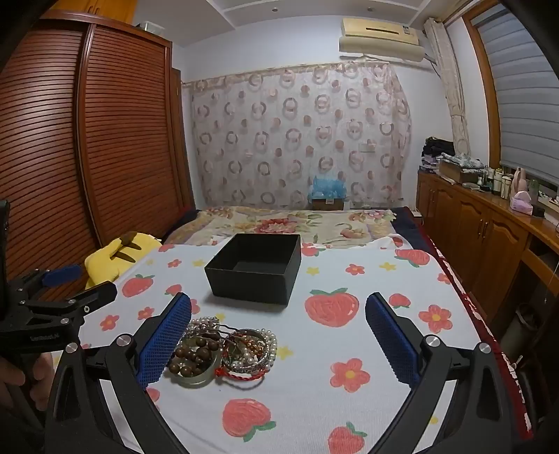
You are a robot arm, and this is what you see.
Which is the far one, point <411, 305> or point <191, 82>? Point <191, 82>, it's more distant.
Okay, how far behind point <454, 175> does point <380, 96> sit in m? 0.41 m farther.
the depth at point <276, 146> in m? Around 2.05 m.
Compared with point <198, 72>, is point <267, 364> closer to the camera? Write 1 for yes and 0 for no. 1
Could you tell me how far apart point <198, 72> and point <267, 364> really are in m? That's roughly 2.72 m.
